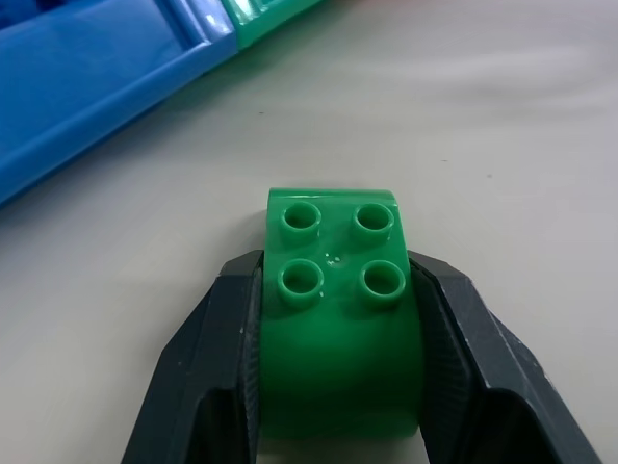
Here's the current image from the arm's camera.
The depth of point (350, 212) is 9.3 cm.
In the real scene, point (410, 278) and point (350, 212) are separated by 2.0 cm, point to point.
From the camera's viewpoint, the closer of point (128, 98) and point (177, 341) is point (177, 341).
